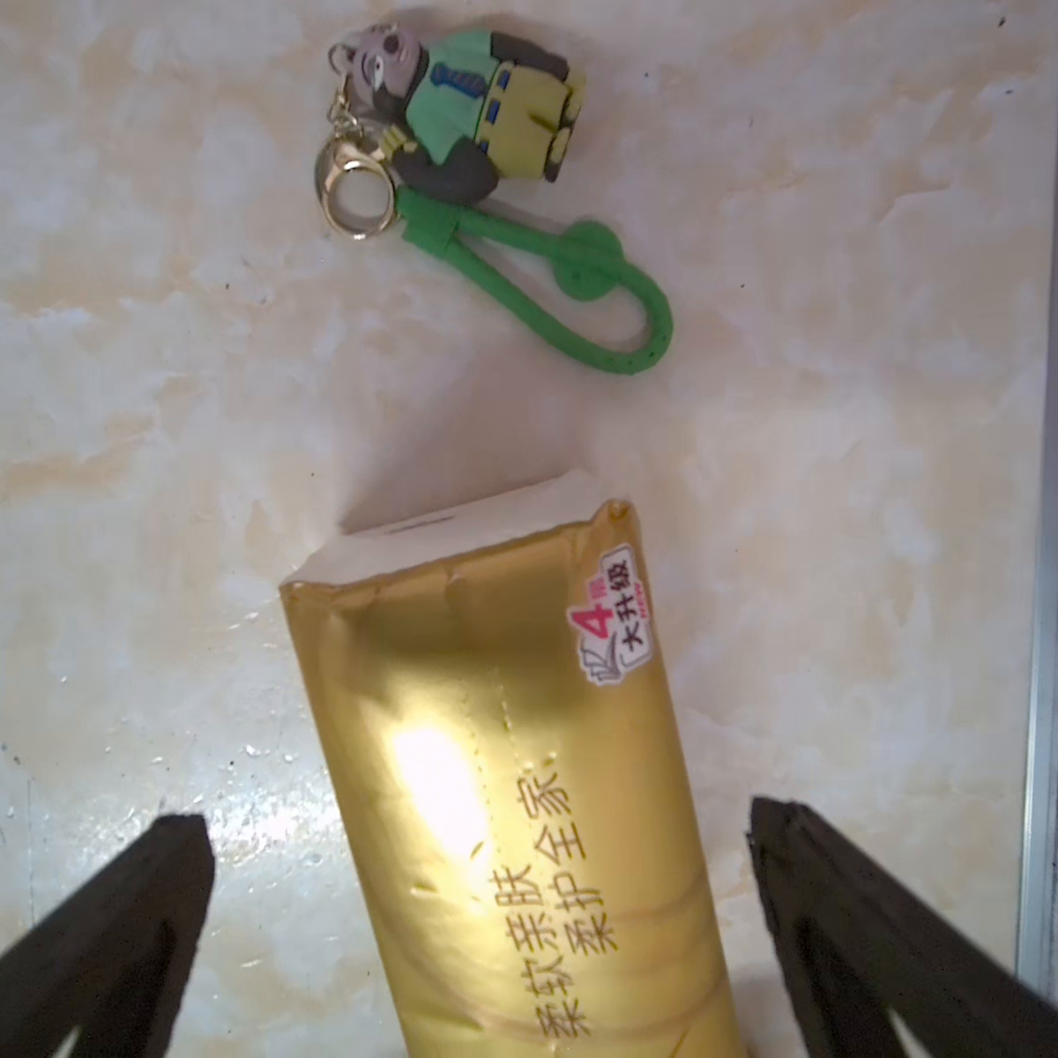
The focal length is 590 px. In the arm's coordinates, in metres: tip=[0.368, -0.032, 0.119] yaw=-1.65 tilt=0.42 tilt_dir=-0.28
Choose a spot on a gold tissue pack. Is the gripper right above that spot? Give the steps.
Gold tissue pack: pixel (496, 733)
Where the gripper would land: (467, 767)
Offset right in the picture: about 0.006 m
Offset up in the picture: about 0.006 m
Picture right, in the arm's axes = (cos(yaw), sin(yaw)) = (cos(-1.65), sin(-1.65)) = (-0.079, -0.997)
Picture up, in the arm's axes = (-sin(yaw), cos(yaw)) = (0.997, -0.079)
Move = offset right * picture right + offset up * picture up = 0.006 * (-0.079, -0.997) + 0.006 * (0.997, -0.079) = (0.006, -0.006) m
New position = tip + move = (0.368, -0.032) + (0.006, -0.006) = (0.374, -0.038) m
Length of the move = sqrt(0.006^2 + (-0.006)^2) = 0.008 m
Lined up (within 0.02 m)? 0.008 < 0.02, so yes
